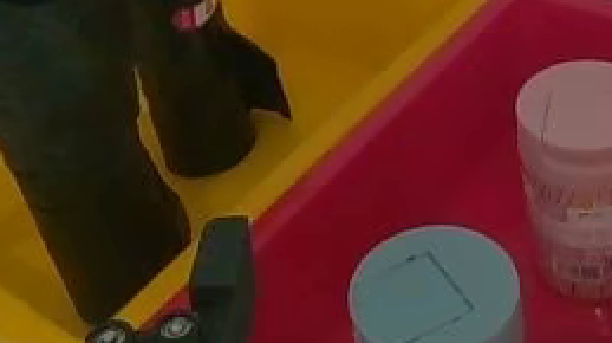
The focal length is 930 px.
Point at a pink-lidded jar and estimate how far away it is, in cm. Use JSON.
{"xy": [589, 162], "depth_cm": 31.1}
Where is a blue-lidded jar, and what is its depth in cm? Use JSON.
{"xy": [435, 329], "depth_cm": 25.2}
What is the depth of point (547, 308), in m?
0.353
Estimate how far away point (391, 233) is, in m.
0.369
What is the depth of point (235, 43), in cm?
42.2
